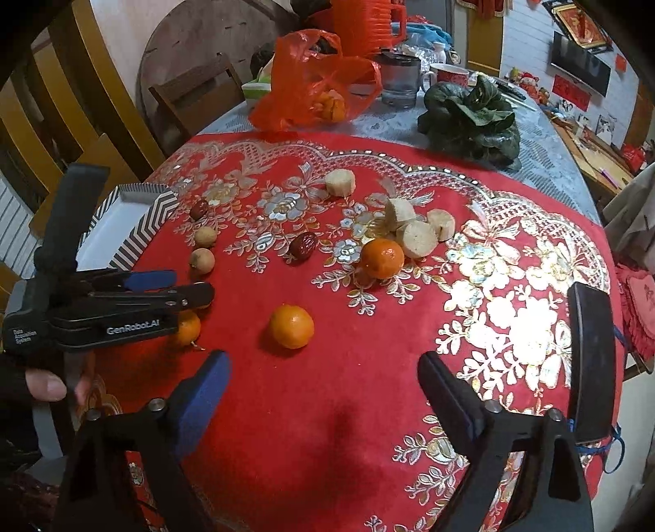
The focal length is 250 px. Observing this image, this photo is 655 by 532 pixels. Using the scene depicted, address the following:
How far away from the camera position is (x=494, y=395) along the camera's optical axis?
0.144 m

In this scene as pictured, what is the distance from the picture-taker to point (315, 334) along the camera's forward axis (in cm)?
19.4

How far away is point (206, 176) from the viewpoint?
34.3 centimetres

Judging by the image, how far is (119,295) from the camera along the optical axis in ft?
0.387

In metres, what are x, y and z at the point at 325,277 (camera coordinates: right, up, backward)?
(0.002, 0.004, -0.218)

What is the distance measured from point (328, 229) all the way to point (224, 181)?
0.192m

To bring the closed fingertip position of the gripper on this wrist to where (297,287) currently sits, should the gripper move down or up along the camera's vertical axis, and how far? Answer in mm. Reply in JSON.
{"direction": "up", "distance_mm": 32}

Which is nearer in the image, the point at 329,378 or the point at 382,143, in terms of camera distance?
the point at 329,378

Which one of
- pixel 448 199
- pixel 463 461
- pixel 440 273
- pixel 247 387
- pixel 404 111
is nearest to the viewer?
pixel 463 461

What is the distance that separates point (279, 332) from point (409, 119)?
16.55 inches

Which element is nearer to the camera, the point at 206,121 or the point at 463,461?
the point at 463,461

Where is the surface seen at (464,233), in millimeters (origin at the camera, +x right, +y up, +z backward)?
(141, 48, -219)

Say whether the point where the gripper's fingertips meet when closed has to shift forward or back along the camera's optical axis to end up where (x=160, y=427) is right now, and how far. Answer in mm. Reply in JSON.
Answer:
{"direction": "back", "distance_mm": 69}

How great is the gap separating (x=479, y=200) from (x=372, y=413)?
24.8 centimetres

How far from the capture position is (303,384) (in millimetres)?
175

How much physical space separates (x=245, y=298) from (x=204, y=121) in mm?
890

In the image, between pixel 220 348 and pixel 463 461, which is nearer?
pixel 463 461

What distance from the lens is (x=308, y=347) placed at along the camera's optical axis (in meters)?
0.189

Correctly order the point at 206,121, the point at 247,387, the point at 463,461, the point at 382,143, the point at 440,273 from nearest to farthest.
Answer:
the point at 463,461 → the point at 247,387 → the point at 440,273 → the point at 382,143 → the point at 206,121

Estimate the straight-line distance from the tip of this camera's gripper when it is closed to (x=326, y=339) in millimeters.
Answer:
61

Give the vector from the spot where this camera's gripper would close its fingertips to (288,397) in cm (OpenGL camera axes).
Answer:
(-2.7, -4.9, -4.3)

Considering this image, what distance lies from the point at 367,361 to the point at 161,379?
19.0cm

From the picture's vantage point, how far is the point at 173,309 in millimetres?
136

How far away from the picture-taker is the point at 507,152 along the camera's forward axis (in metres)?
0.243

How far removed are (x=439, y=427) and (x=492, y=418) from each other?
0.106 meters

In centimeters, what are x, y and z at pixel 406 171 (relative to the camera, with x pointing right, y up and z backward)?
(10.2, 13.6, -27.5)

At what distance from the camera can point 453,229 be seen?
0.695 ft
